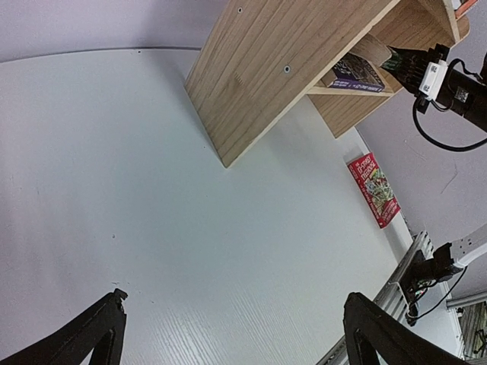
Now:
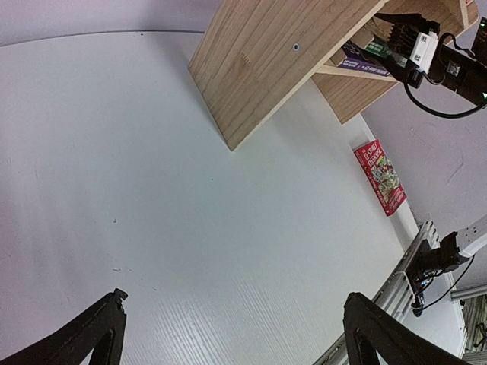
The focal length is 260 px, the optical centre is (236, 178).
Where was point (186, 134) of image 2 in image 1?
[182, 152]
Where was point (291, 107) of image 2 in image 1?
[285, 123]
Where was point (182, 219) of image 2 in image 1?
[178, 235]
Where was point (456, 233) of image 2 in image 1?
[450, 244]
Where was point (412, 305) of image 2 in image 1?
[406, 315]
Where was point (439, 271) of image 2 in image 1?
[433, 281]
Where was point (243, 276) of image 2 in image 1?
[237, 289]
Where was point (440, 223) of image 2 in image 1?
[435, 235]
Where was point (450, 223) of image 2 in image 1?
[445, 235]
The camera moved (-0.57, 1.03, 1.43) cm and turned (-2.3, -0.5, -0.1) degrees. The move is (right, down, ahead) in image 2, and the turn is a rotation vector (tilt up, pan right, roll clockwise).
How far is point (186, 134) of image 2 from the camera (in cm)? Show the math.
Match in image 1: (182, 152)
Lens distortion: small
Corrected for the turn = (182, 152) rotated by (2.3, 0.5, 0.1) degrees = (184, 141)
Shift in y = 141 − 134 = 7 px, too small to triangulate
Estimated depth ≈ 40.8 cm
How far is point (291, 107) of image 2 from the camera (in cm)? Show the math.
Match in image 1: (285, 123)
Lens distortion: small
Corrected for the turn = (285, 123) rotated by (2.3, 0.5, 0.1) degrees = (288, 112)
Shift in y = 112 − 107 = 5 px, too small to triangulate
Estimated depth ≈ 57.6 cm
